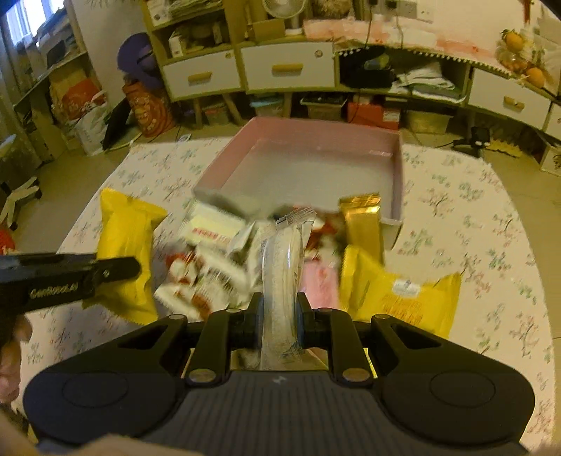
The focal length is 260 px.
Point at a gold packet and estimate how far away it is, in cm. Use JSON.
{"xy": [362, 225], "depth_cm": 24.3}
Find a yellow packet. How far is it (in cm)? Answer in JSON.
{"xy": [399, 298], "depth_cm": 19.7}
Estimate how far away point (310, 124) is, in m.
0.396
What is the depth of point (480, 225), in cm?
27.8
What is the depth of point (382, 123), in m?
0.976
